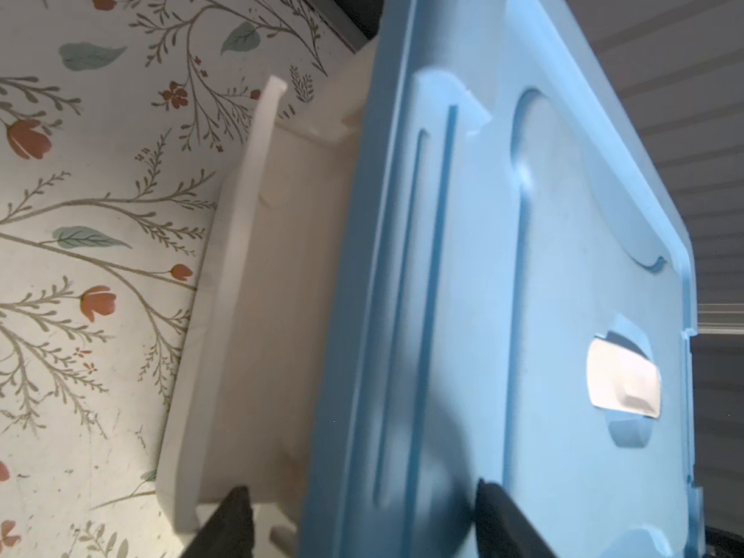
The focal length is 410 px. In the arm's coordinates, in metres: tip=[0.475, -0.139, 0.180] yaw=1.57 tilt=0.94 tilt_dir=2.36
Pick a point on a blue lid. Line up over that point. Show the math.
Blue lid: at (537, 262)
Going straight down, the gripper lands at: (360, 511)
Error right in the image ≈ 0.063 m
Error up in the image ≈ 0.060 m
Image right, in the arm's axes = (cos(yaw), sin(yaw)) = (cos(1.57), sin(1.57)) = (0.001, 1.000)
Image up, in the arm's axes = (-sin(yaw), cos(yaw)) = (-1.000, 0.001)
Move = error right × image right + error up × image up = 0.063 × (0.001, 1.000) + 0.060 × (-1.000, 0.001) = (-0.060, 0.063) m
New position = tip + move = (0.475, -0.139) + (-0.060, 0.063) = (0.415, -0.076) m
Distance to move = √((-0.060)² + 0.063²) = 0.087 m
Lined up already (within 0.02 m)? 0.087 ≥ 0.02, so no
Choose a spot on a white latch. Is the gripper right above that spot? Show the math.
White latch: at (624, 378)
Going straight down, the gripper lands at: (360, 511)
Error right in the image ≈ 0.154 m
Error up in the image ≈ 0.020 m
Image right, in the arm's axes = (cos(yaw), sin(yaw)) = (cos(1.57), sin(1.57)) = (0.001, 1.000)
Image up, in the arm's axes = (-sin(yaw), cos(yaw)) = (-1.000, 0.001)
Move = error right × image right + error up × image up = 0.154 × (0.001, 1.000) + 0.020 × (-1.000, 0.001) = (-0.020, 0.154) m
New position = tip + move = (0.475, -0.139) + (-0.020, 0.154) = (0.455, 0.015) m
Distance to move = √((-0.020)² + 0.154²) = 0.155 m
Lined up (within 0.02 m)? 0.155 ≥ 0.02, so no
